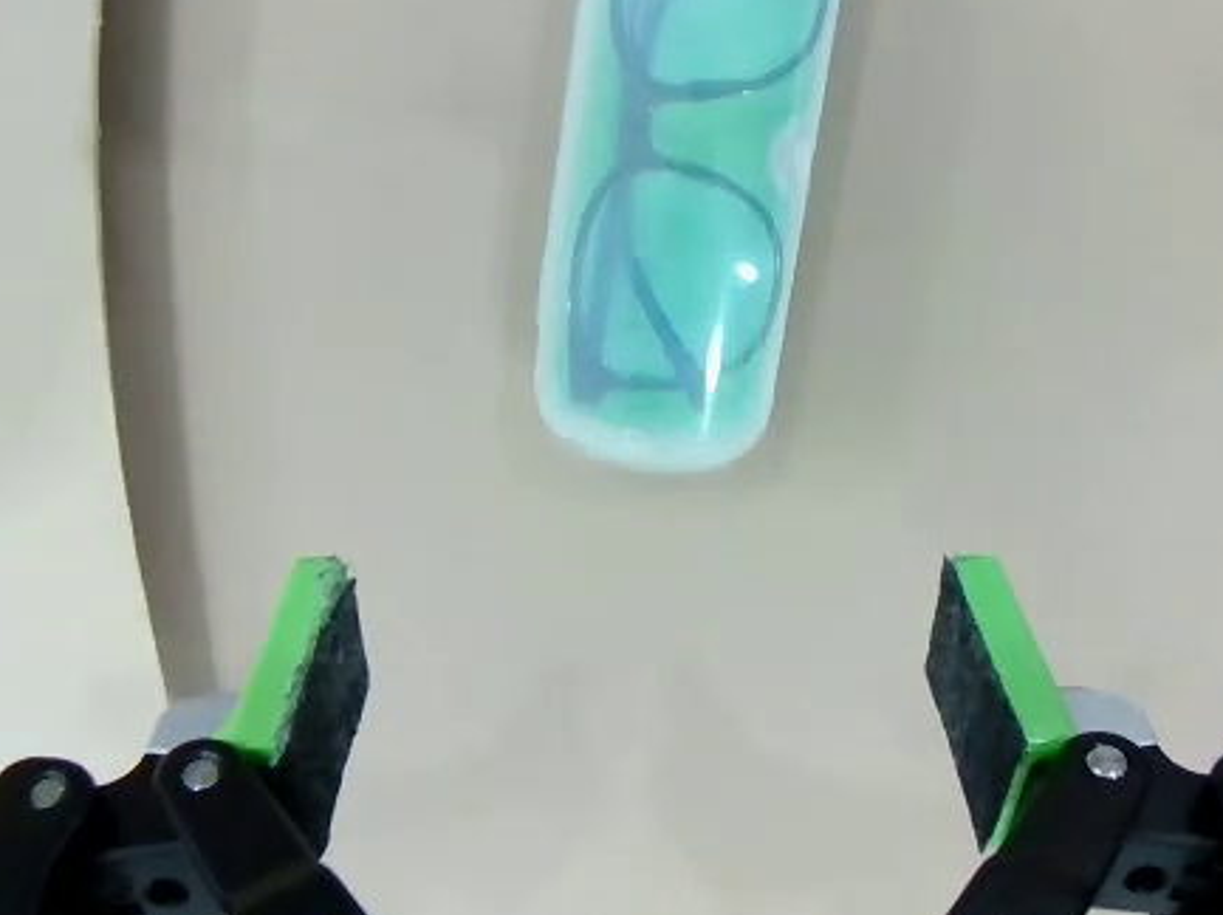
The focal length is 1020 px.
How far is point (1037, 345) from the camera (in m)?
0.275
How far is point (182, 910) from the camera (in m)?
0.085
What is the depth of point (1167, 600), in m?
0.297
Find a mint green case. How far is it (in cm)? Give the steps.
Location: (690, 255)
Endpoints: (563, 113), (811, 155)
Apparent size = sqrt((811 - 563)^2 + (155 - 113)^2) = 252 px
Physical size ≈ 6.0 cm
Depth = focal length * physical size / apparent size = 1020 * 6.0 / 252 = 24.3 cm
